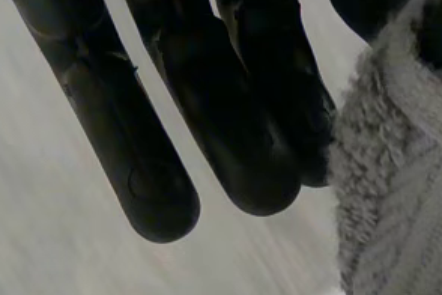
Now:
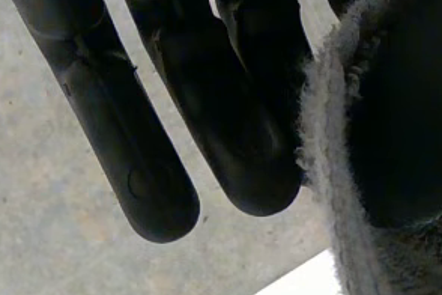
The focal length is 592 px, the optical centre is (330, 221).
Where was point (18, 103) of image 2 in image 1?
out of view
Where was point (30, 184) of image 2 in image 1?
out of view
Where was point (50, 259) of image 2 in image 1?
out of view
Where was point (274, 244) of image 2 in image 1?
out of view
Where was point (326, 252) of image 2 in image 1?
out of view
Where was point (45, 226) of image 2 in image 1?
out of view
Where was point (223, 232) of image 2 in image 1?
out of view
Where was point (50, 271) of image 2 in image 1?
out of view
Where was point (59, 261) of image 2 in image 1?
out of view
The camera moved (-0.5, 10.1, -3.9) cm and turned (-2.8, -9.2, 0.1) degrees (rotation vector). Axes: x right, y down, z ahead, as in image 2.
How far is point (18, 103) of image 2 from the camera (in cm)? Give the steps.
Same point in image 1: out of view, so can't triangulate
Depth by eye ≈ 58.3 cm
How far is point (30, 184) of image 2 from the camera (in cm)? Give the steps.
Same point in image 1: out of view, so can't triangulate
Depth by eye ≈ 59.3 cm
